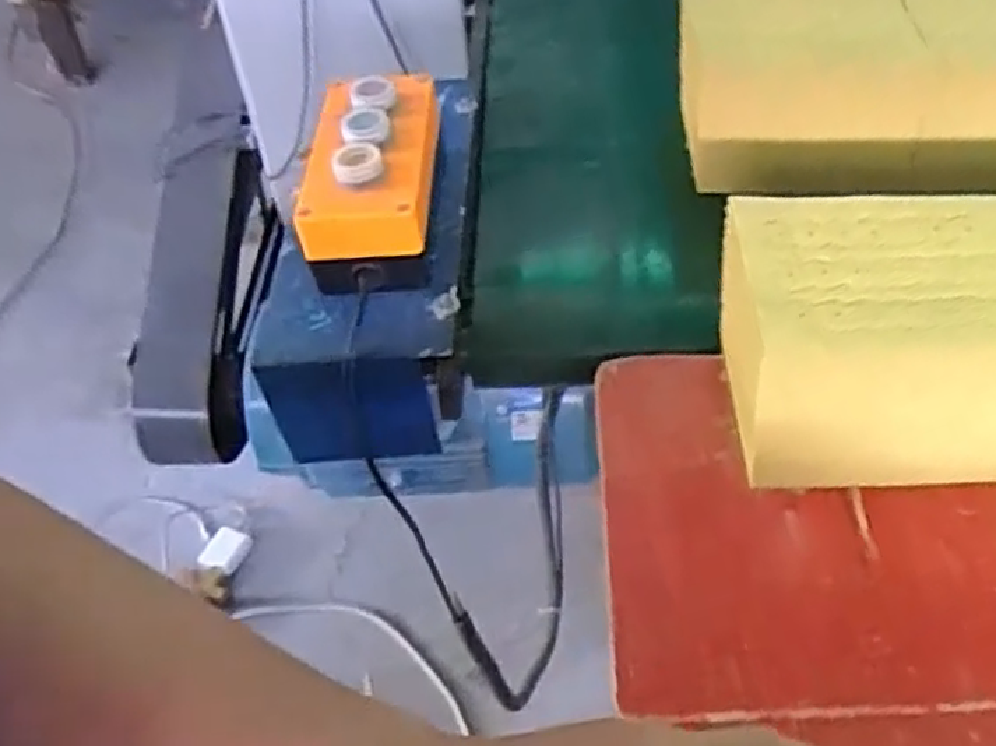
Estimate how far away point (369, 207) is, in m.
0.587
